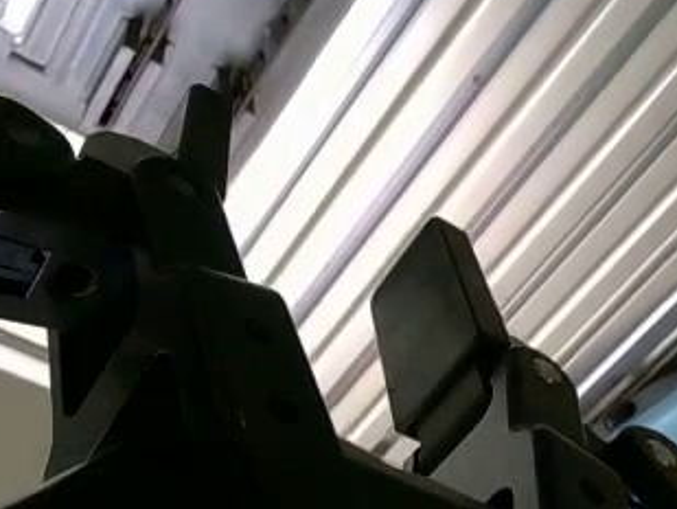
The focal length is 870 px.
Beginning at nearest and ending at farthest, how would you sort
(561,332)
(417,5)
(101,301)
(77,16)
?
(101,301) → (77,16) → (417,5) → (561,332)

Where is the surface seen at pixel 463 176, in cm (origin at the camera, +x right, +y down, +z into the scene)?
(4.9, -3.1, 34.9)

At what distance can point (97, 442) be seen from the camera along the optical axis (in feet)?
0.320

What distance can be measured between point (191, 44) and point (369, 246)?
11.5cm

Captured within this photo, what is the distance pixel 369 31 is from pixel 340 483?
257 mm

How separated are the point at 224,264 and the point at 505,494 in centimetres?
4.1

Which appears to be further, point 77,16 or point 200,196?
point 77,16

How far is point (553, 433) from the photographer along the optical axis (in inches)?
4.07

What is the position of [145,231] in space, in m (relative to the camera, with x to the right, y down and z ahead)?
(-0.023, -0.003, 0.101)

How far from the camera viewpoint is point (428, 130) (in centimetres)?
33.6

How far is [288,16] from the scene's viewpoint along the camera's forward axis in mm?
295

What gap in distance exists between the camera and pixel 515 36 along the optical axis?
31.9 cm

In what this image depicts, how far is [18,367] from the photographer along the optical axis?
1.239ft

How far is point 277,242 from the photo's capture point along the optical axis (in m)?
0.357

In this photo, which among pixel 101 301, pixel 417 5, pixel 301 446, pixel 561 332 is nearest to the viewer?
pixel 301 446

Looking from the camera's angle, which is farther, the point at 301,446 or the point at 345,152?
the point at 345,152

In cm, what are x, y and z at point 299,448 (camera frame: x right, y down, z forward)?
(-0.4, 1.7, 7.6)

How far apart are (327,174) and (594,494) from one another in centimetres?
25.6

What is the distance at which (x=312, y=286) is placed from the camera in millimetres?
371

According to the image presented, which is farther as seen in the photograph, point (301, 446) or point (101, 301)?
point (101, 301)

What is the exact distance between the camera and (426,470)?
0.409 feet

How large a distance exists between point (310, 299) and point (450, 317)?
0.239 meters

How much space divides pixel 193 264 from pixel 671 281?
33.3 centimetres
